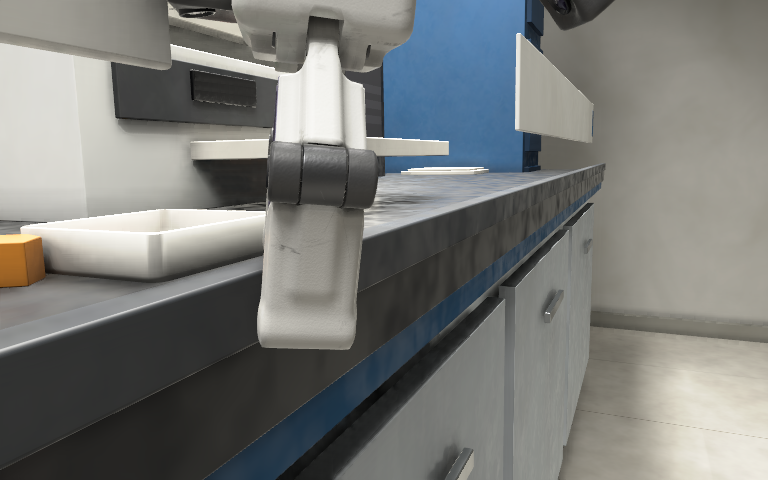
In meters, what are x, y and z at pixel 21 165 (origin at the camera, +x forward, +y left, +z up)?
(0.679, 0.427, 0.088)

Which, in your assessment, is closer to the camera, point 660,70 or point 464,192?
point 464,192

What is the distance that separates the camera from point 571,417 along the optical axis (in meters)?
1.722

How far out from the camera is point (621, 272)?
3203 mm

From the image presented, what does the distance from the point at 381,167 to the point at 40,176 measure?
57.19 inches

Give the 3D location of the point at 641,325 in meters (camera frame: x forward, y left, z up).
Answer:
(3.152, -1.407, -0.467)

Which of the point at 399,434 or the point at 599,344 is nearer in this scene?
the point at 399,434

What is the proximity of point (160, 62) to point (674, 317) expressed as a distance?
133.92 inches

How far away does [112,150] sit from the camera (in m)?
0.674

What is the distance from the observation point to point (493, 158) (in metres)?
2.253

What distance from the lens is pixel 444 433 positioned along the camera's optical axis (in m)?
0.543

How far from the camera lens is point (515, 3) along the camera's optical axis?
2140 mm

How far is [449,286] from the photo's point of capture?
49.4 centimetres

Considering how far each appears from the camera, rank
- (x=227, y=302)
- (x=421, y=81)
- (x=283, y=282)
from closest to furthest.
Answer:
1. (x=283, y=282)
2. (x=227, y=302)
3. (x=421, y=81)

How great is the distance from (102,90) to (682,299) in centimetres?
314.5

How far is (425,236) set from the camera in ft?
1.371

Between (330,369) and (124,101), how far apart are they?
518 mm

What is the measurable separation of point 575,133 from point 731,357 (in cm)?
199.4

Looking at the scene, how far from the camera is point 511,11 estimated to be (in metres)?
2.150

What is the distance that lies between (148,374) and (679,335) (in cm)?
335.5

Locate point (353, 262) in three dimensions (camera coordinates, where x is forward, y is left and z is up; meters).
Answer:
(0.150, 0.008, -0.006)

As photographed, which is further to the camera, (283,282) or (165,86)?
(165,86)

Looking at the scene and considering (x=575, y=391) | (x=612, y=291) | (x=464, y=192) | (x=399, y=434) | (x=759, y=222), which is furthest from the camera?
(x=612, y=291)
